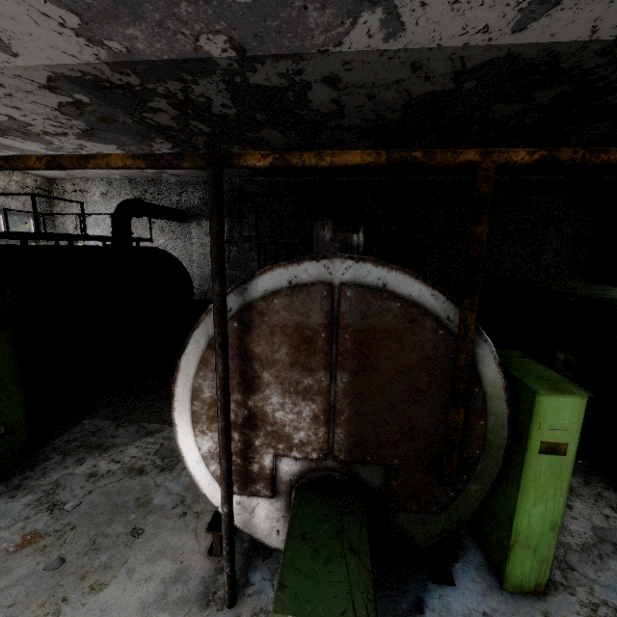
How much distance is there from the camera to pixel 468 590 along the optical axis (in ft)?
11.6

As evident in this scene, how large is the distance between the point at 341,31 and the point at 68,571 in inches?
312

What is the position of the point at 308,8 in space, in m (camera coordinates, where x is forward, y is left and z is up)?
(4.07, -0.01, 3.97)

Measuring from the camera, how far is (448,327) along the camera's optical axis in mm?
3006

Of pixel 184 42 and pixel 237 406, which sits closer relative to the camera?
pixel 237 406

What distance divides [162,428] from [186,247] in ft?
34.8

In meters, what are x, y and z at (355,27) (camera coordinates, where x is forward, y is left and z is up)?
(4.41, -0.67, 4.02)

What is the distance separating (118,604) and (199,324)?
3.14 m

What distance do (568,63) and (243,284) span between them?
663cm

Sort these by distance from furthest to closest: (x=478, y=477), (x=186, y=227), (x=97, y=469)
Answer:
(x=186, y=227) → (x=97, y=469) → (x=478, y=477)

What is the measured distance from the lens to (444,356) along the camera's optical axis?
3.02m

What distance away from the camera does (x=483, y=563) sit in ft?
12.6

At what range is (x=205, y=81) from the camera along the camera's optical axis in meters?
5.95

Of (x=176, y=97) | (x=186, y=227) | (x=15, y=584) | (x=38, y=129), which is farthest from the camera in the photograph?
(x=186, y=227)

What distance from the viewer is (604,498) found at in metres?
4.87

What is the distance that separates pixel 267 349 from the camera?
321 cm

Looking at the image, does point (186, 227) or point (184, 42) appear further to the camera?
point (186, 227)

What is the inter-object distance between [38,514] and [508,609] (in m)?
6.13

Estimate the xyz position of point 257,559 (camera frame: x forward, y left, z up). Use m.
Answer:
(3.82, 0.63, -3.11)

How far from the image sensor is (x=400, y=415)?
319 centimetres

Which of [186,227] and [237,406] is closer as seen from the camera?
[237,406]

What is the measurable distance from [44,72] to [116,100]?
1272mm

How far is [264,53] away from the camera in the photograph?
505 cm
